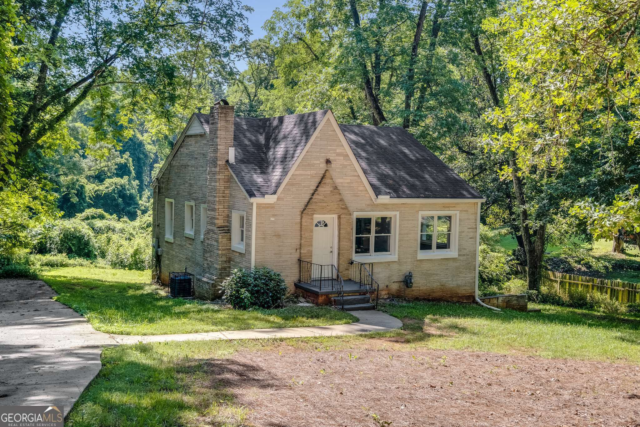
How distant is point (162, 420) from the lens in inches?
250

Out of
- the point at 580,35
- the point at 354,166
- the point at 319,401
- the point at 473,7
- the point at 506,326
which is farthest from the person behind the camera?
the point at 473,7

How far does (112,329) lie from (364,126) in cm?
1388

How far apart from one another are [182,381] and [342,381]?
2537mm

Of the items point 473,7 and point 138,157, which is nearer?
point 473,7

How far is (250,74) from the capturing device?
47750 mm

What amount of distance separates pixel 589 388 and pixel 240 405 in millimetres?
5718

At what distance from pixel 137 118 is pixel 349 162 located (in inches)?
685

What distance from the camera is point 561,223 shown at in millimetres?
22969

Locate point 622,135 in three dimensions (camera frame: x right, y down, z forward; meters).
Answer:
(10.89, -2.79, 18.56)

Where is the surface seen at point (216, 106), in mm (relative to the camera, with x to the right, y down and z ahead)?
(-3520, -3643, 17516)

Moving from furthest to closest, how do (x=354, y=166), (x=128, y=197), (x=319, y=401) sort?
(x=128, y=197) > (x=354, y=166) > (x=319, y=401)

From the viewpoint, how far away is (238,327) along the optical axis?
41.0 ft

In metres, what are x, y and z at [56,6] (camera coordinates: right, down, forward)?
(-10.21, -8.01, 19.98)

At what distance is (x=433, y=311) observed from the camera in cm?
1680

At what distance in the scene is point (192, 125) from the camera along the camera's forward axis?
2009 cm

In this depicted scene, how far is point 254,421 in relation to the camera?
256 inches

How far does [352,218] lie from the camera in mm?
17734

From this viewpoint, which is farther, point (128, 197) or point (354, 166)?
point (128, 197)

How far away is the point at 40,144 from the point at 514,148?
2287 centimetres

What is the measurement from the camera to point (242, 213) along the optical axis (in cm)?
1678

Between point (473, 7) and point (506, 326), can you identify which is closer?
point (506, 326)

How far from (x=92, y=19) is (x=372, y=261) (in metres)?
15.1
